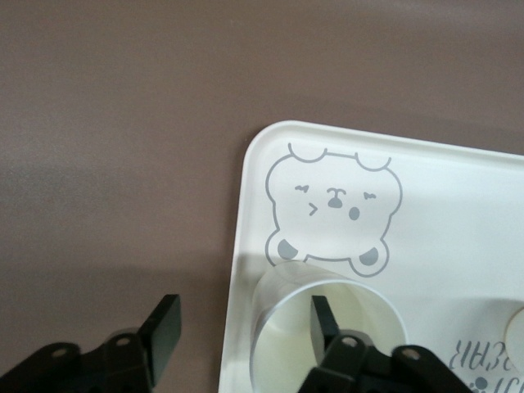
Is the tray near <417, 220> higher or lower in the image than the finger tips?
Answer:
The tray near <417, 220> is higher in the image.
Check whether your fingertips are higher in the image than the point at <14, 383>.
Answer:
Yes.
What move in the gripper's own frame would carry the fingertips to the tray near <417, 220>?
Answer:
Travel 12.5 cm right, 4.0 cm up and 7.6 cm forward.
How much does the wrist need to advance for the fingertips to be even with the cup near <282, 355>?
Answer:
3.2 cm from the fingertips.
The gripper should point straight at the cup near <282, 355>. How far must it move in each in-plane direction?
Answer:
Adjust 2.2 cm right and 3.9 cm down.
